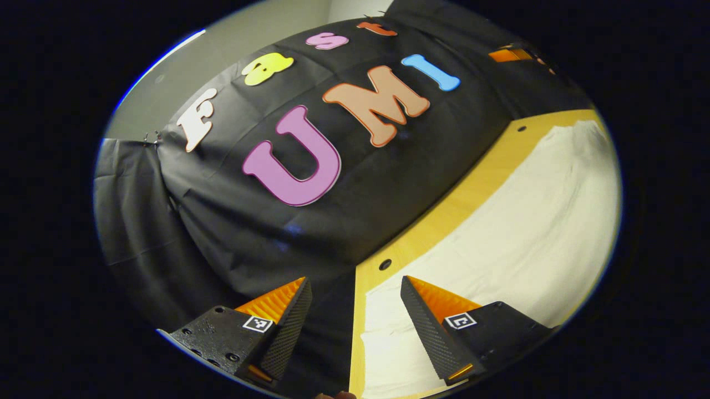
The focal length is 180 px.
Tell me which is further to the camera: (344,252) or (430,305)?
(344,252)

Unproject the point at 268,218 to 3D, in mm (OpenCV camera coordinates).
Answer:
(-335, 70, 635)

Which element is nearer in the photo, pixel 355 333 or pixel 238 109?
pixel 355 333

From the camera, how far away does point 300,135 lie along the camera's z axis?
57.1 cm

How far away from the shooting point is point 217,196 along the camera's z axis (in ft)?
1.890

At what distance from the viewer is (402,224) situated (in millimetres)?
687

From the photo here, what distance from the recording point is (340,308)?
73.4cm

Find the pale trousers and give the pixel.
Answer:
(526,232)

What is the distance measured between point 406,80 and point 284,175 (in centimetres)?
66.0

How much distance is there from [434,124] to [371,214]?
18.79 inches

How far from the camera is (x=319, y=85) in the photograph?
1.768ft

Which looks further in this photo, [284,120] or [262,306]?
[284,120]

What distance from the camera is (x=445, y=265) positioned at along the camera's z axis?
0.345 m

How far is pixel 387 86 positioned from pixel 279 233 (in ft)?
2.613

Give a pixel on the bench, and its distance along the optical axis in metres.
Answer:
(444, 216), 0.550 metres

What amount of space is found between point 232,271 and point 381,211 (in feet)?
2.388

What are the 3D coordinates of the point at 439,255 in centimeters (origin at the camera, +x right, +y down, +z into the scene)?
(21.6, 15.1, 39.6)

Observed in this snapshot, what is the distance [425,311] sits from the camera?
77 mm

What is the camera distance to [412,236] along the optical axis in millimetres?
606
